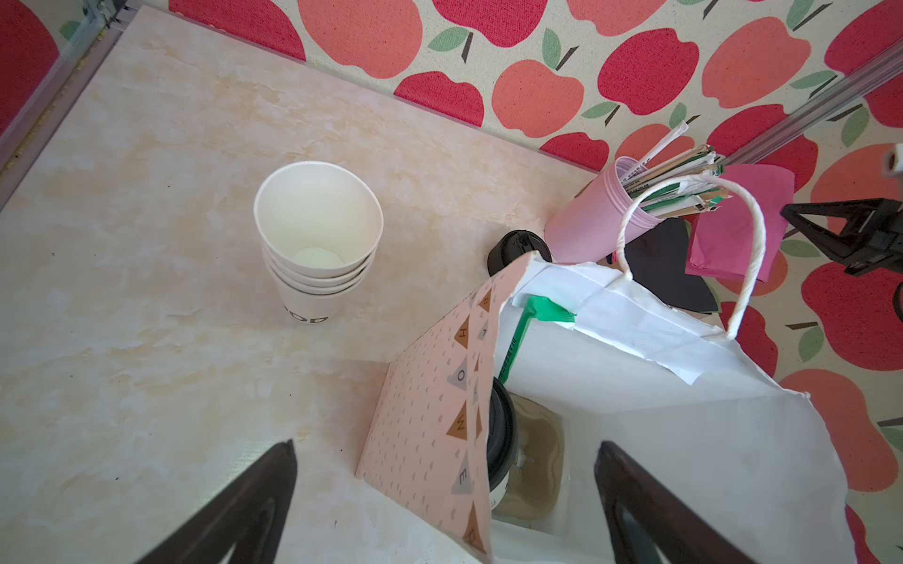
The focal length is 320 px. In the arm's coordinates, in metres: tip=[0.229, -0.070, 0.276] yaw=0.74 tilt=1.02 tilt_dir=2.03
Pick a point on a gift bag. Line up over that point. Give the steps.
Gift bag: pixel (650, 380)
Going straight down, the gripper lands at: (335, 457)
Gap right in the image ≈ 0.205 m
Gap up in the image ≈ 0.048 m
Image right, in the arm's axes = (cos(yaw), sin(yaw)) = (cos(0.74), sin(0.74)) = (0.738, 0.674)
Image up, in the arm's axes = (-sin(yaw), cos(yaw)) = (-0.674, 0.738)
Move = gap right × image right + gap up × image up = 0.205 × (0.738, 0.674) + 0.048 × (-0.674, 0.738) = (0.119, 0.174) m
Goal = tip + move = (0.229, -0.070) + (0.119, 0.174) = (0.348, 0.104) m
Distance to move = √(0.119² + 0.174²) = 0.211 m
Already lined up (within 0.02 m)? 0.211 ≥ 0.02, so no
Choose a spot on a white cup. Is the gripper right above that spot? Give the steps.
White cup: pixel (318, 212)
Going straight down, the gripper lands at: (335, 457)
Gap right in the image ≈ -0.056 m
Gap up in the image ≈ 0.180 m
Image right, in the arm's axes = (cos(yaw), sin(yaw)) = (cos(0.74), sin(0.74)) = (0.738, 0.674)
Image up, in the arm's axes = (-sin(yaw), cos(yaw)) = (-0.674, 0.738)
Move = gap right × image right + gap up × image up = -0.056 × (0.738, 0.674) + 0.180 × (-0.674, 0.738) = (-0.163, 0.095) m
Goal = tip + move = (0.229, -0.070) + (-0.163, 0.095) = (0.066, 0.025) m
Distance to move = √((-0.163)² + 0.095²) = 0.189 m
Lined up (within 0.02 m)? 0.189 ≥ 0.02, so no
